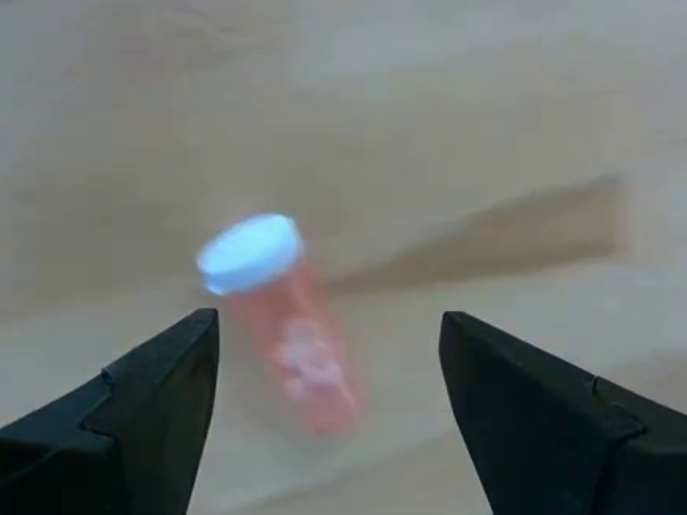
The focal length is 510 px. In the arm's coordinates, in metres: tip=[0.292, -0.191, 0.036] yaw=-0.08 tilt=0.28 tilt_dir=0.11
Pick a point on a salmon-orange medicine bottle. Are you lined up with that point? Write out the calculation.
Salmon-orange medicine bottle: pixel (297, 337)
Going straight down, the gripper lands at: (289, 272)
Gap right in the picture ≈ 0.005 m
Gap up in the picture ≈ -0.027 m
Picture right, in the arm's axes = (cos(yaw), sin(yaw)) = (cos(-0.08), sin(-0.08)) = (0.997, -0.080)
Picture up, in the arm's axes = (-sin(yaw), cos(yaw)) = (0.080, 0.997)
Move = gap right × picture right + gap up × picture up = 0.005 × (0.997, -0.080) + (-0.027) × (0.080, 0.997) = (0.003, -0.027) m
New position = tip + move = (0.292, -0.191) + (0.003, -0.027) = (0.295, -0.218) m
Distance to move = √(0.003² + (-0.027)²) = 0.027 m
Lined up (within 0.02 m)? 0.027 ≥ 0.02, so no
